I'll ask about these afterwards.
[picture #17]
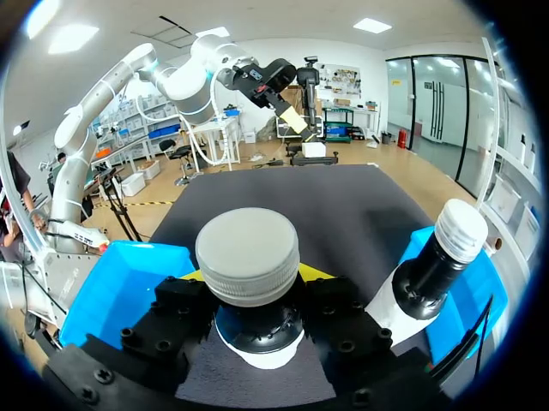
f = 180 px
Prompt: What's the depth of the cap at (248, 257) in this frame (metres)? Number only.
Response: 0.070

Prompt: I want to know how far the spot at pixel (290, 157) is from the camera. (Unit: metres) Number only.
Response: 2.813

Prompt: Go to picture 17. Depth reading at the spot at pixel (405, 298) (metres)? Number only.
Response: 0.083

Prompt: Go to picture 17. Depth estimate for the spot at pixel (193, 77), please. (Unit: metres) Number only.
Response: 0.316

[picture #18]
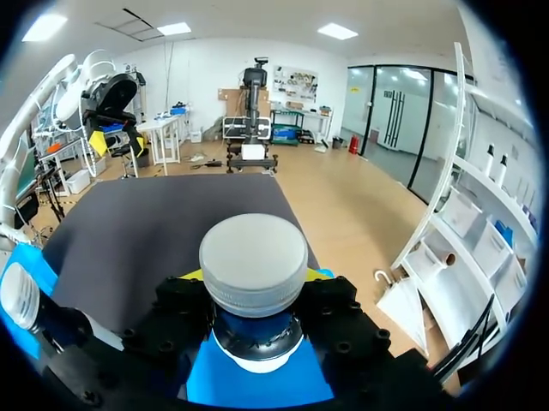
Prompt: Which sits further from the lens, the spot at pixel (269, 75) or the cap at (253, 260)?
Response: spot at pixel (269, 75)

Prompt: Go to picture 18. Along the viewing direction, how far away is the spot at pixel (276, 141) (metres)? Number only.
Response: 3.607

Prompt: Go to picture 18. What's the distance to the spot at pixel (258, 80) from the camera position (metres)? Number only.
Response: 1.889

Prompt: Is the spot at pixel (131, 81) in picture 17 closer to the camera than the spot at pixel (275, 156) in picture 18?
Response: yes

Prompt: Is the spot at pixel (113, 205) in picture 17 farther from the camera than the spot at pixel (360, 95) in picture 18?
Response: no

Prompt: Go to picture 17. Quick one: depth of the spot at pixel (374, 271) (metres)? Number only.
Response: 0.244

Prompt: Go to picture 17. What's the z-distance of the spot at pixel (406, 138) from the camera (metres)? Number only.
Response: 3.013

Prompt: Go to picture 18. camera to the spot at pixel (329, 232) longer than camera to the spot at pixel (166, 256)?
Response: yes

